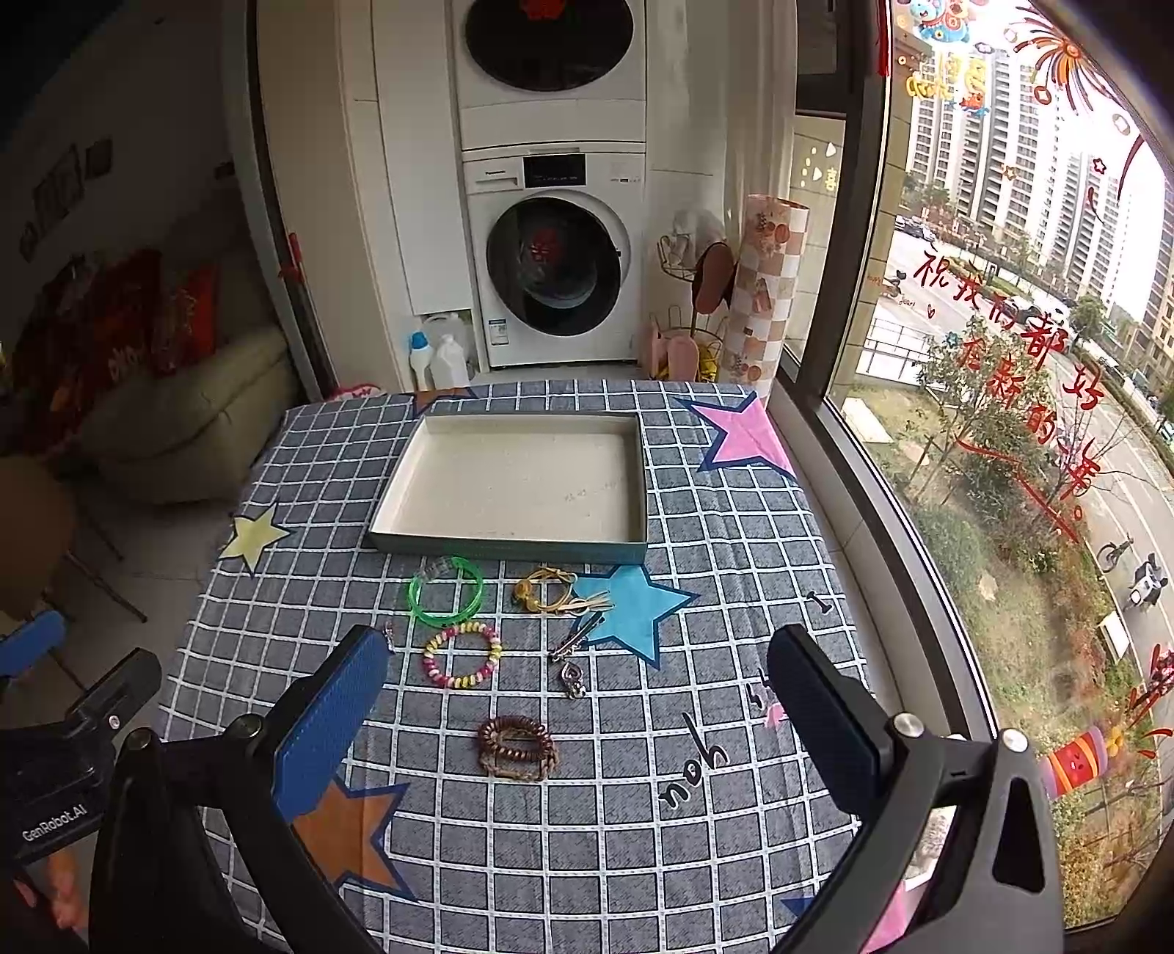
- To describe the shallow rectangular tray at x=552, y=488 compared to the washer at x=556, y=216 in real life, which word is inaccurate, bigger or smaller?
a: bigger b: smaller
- a
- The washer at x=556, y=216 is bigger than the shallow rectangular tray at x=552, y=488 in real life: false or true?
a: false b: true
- b
